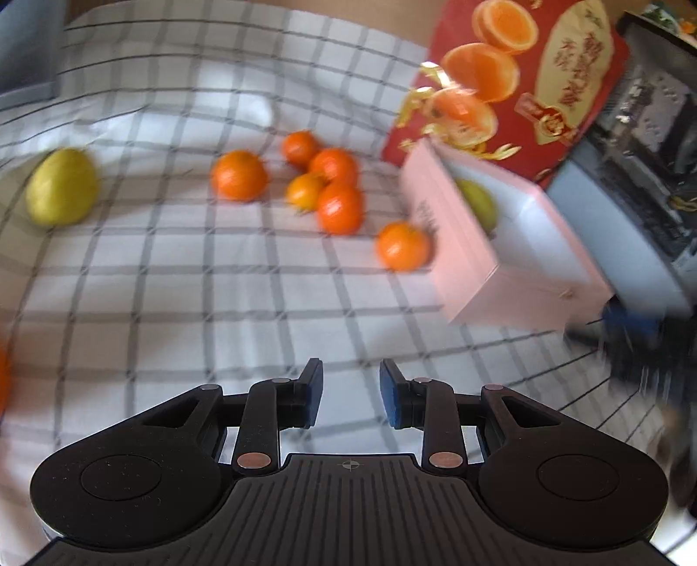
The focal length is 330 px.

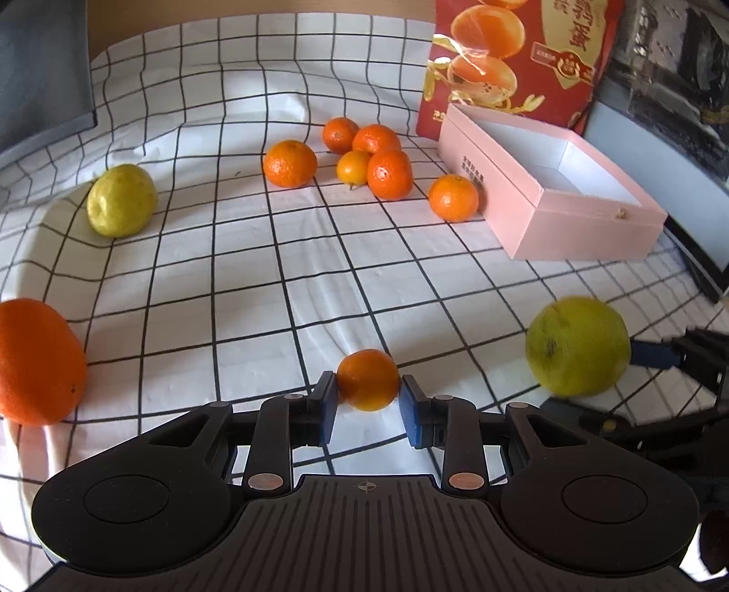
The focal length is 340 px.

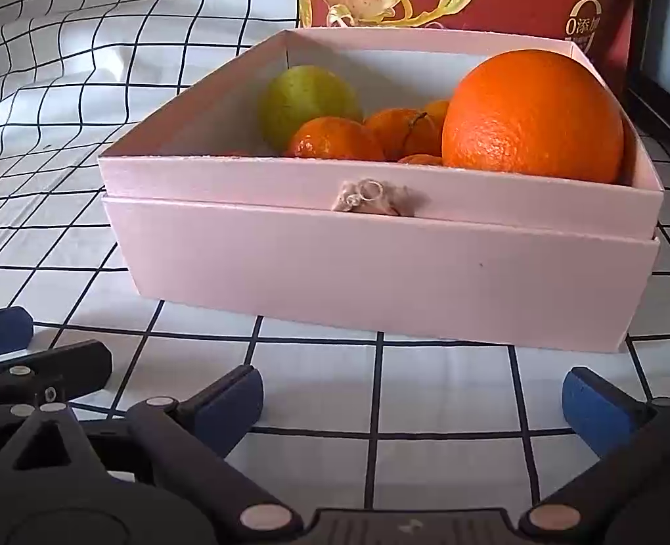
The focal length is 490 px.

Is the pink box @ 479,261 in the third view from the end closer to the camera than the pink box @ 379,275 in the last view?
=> no
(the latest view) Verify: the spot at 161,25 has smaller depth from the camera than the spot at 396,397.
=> no
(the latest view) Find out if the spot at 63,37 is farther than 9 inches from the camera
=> yes
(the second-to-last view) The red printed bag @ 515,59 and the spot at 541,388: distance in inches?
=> 14.7
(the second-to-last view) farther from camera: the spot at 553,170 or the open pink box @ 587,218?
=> spot at 553,170
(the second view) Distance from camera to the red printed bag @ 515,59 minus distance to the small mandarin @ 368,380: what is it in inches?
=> 6.5
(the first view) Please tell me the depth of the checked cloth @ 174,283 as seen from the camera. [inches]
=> 7.7
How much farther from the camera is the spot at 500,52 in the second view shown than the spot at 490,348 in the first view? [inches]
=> 2.0
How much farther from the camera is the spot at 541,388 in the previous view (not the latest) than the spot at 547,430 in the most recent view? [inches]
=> 1.6
